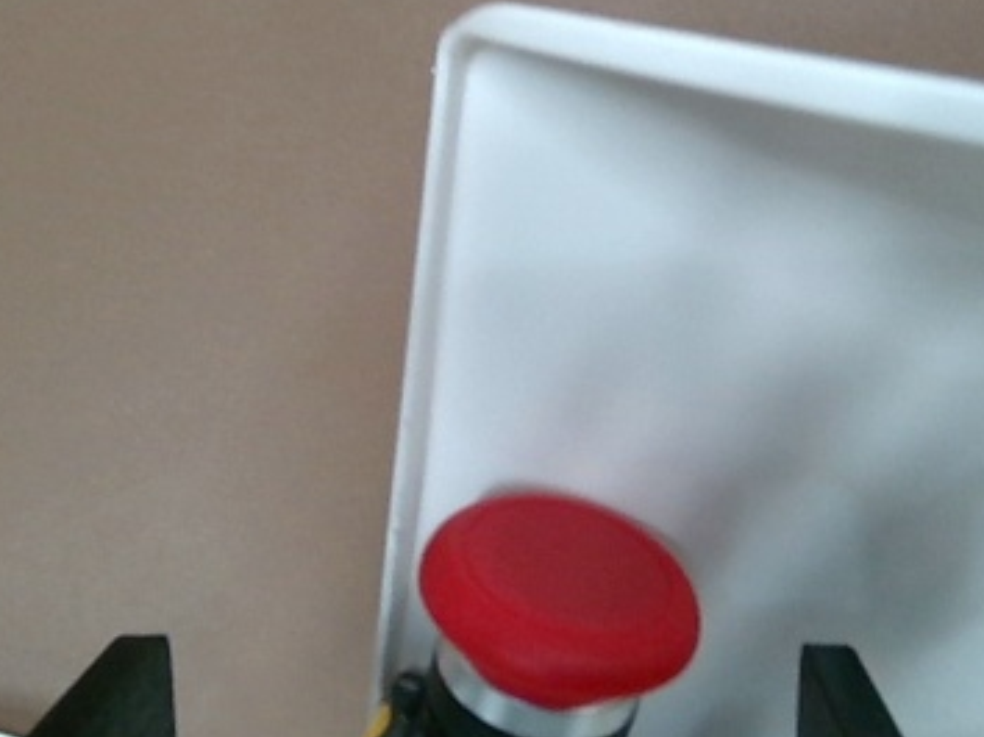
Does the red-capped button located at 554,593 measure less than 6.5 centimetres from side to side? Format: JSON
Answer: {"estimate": true}
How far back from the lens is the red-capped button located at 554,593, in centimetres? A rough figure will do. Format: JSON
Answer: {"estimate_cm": 15}
